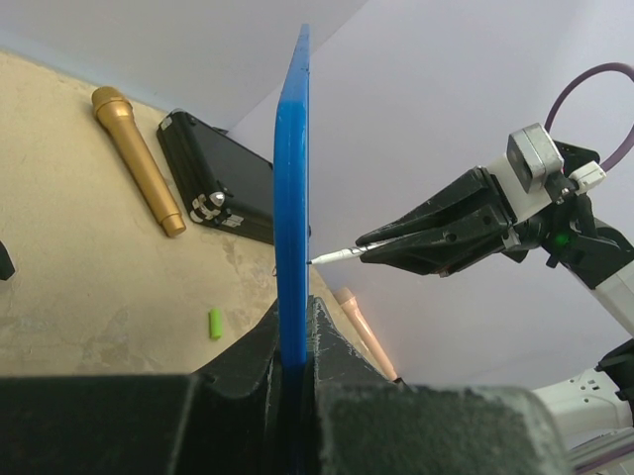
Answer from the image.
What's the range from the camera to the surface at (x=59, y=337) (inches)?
About 12.3 inches.

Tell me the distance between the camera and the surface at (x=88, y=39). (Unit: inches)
21.8 inches from the camera.

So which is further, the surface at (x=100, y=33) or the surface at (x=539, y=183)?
That would be the surface at (x=100, y=33).

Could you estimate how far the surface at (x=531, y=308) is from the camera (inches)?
30.6 inches.

